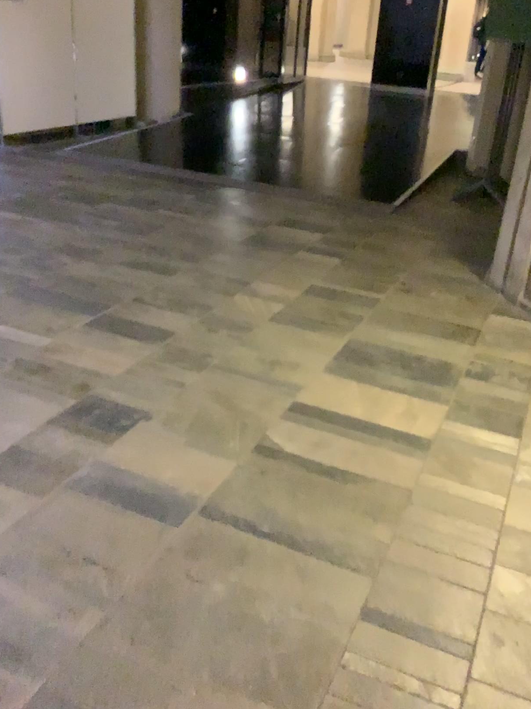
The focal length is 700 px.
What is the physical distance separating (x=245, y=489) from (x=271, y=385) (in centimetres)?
77

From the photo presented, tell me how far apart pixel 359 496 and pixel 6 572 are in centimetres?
113

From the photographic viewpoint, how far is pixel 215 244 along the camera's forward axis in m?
4.87

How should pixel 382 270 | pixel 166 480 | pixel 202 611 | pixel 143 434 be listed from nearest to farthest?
pixel 202 611 < pixel 166 480 < pixel 143 434 < pixel 382 270

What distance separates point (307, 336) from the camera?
359cm

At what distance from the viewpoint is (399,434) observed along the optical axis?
279 centimetres

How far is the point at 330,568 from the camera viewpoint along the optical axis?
2.09 meters

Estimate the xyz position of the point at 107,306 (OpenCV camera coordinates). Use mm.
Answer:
(-842, -257, 3763)

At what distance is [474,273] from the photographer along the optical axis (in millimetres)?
4632

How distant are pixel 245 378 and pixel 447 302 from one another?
1602 millimetres

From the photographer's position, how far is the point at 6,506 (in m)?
2.24

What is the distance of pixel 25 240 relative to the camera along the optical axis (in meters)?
4.70

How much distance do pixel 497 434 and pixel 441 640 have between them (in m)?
1.16

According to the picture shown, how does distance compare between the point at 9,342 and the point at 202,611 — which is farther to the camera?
the point at 9,342

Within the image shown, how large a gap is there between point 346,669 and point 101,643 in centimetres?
62

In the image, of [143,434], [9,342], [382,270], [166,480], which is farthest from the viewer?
[382,270]

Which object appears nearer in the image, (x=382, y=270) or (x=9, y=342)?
(x=9, y=342)

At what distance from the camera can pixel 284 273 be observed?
440cm

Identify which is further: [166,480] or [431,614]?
[166,480]

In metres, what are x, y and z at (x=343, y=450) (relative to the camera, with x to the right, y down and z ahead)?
(0.30, 0.36, 2.66)

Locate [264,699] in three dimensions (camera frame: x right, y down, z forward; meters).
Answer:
(0.00, 0.81, 1.67)

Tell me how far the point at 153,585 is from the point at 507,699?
3.13 ft

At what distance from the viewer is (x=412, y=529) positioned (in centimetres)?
227
